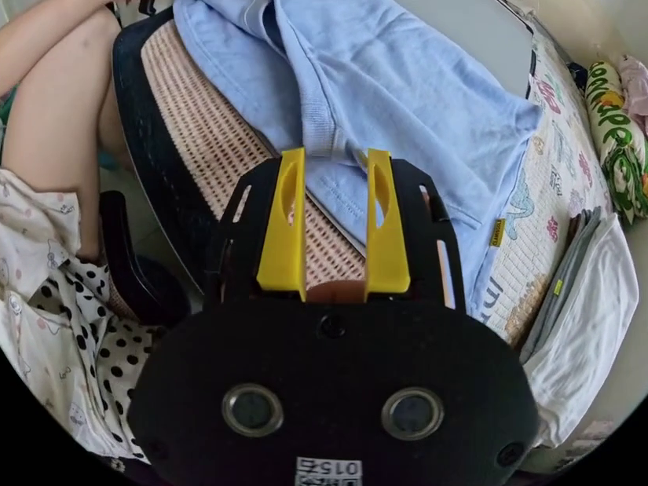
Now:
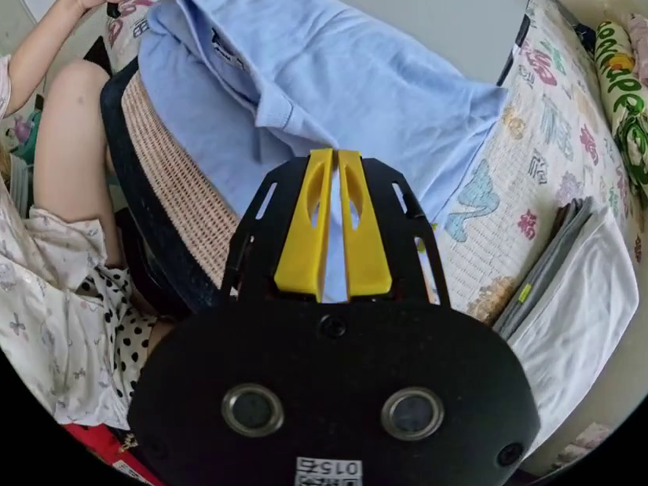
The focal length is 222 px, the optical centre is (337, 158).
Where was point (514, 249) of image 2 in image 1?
[546, 249]
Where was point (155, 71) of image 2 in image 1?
[195, 23]
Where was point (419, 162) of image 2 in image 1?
[491, 159]
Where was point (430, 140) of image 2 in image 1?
[492, 143]
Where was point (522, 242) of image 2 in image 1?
[550, 244]
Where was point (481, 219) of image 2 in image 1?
[524, 220]
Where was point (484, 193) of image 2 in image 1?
[524, 197]
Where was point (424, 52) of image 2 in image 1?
[478, 65]
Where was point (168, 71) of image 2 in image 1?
[216, 24]
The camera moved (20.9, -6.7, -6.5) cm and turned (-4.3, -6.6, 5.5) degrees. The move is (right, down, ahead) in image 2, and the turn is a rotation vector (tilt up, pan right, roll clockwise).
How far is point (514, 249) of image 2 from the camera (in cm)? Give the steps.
Same point in image 1: (546, 249)
Lens distortion: too large to triangulate
Depth ≈ 44.5 cm
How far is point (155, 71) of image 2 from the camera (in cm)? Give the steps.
Same point in image 1: (195, 23)
Lens distortion: too large to triangulate
Depth ≈ 47.5 cm
